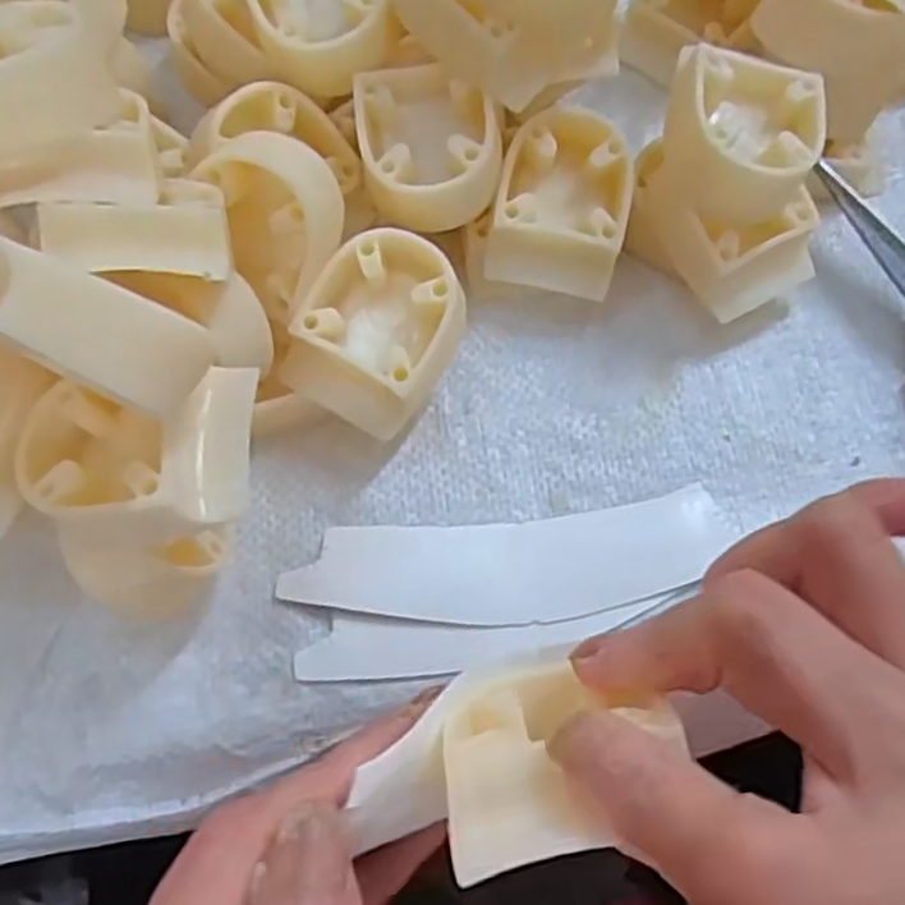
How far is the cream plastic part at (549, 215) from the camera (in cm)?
30.8
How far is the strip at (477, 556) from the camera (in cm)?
28.3
